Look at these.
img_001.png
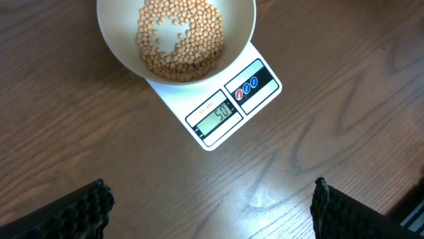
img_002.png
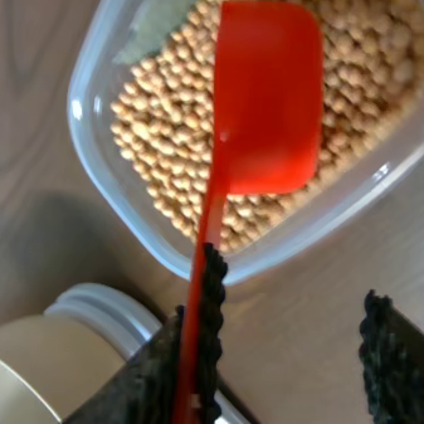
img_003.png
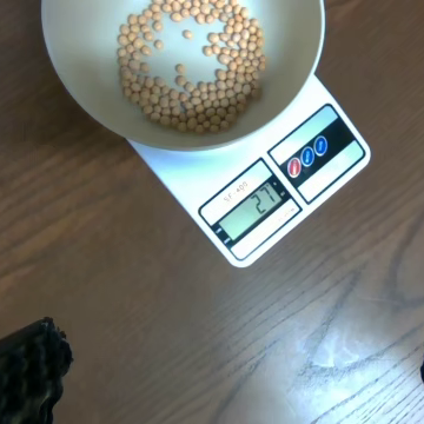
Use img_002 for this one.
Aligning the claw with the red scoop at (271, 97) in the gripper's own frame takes 0.001 m right and 0.046 m up.
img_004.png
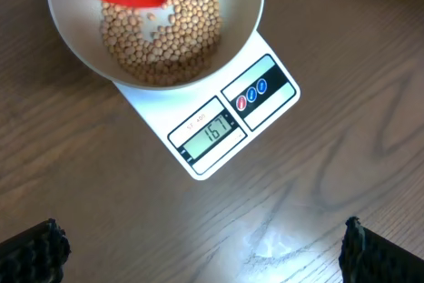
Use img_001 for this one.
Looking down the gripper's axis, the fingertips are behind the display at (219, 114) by 0.211 m.
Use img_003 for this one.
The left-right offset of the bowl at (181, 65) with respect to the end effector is 0.050 m left.
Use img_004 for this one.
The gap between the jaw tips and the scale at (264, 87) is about 0.246 m.
